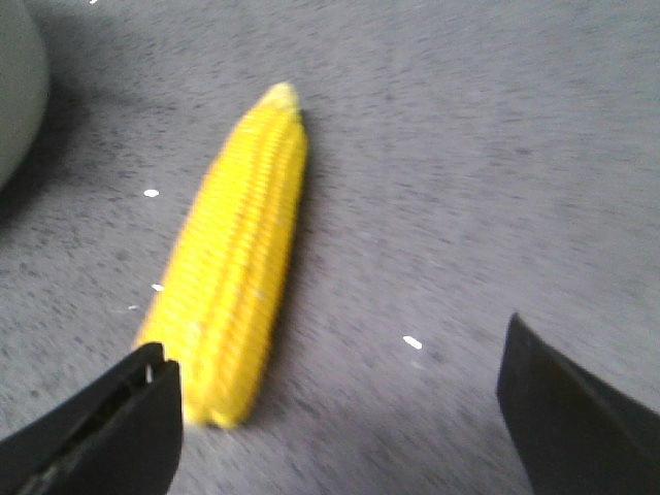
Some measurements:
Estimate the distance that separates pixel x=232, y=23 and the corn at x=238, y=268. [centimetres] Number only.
23.9

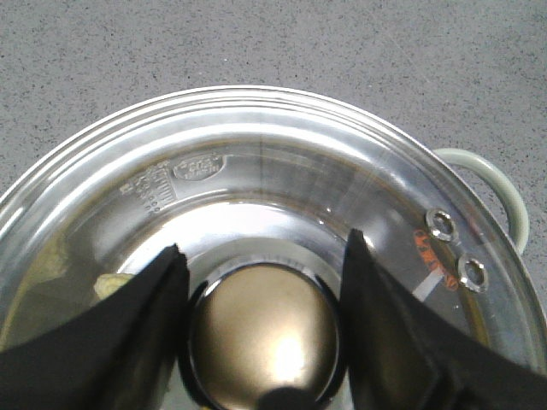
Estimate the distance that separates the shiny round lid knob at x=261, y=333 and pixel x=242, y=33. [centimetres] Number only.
35.8

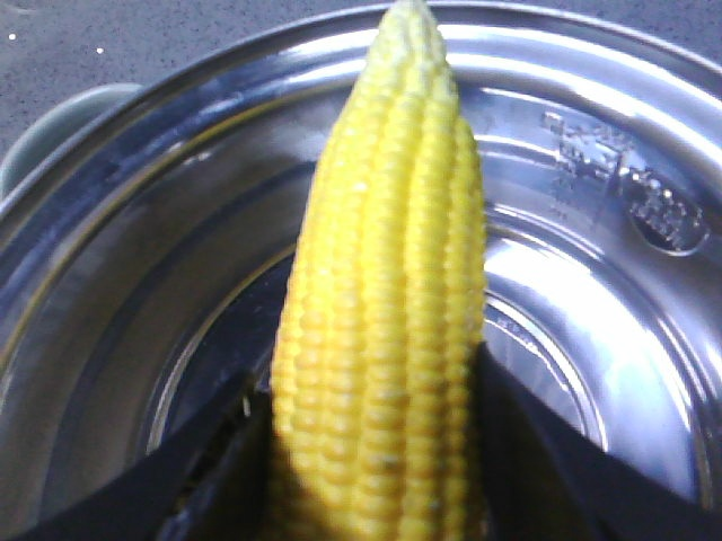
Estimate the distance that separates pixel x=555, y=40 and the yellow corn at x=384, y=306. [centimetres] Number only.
10.2

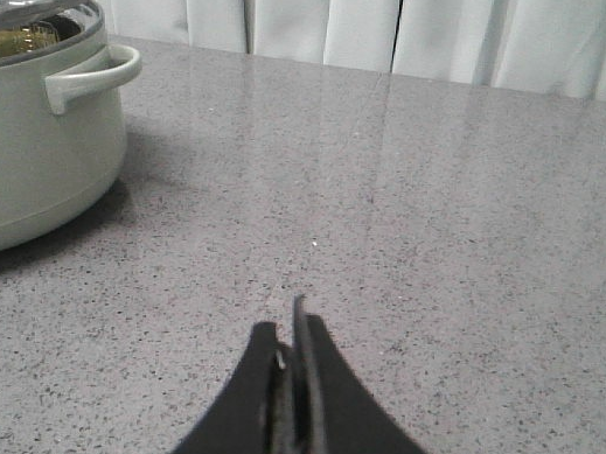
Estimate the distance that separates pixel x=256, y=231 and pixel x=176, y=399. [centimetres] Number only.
16.0

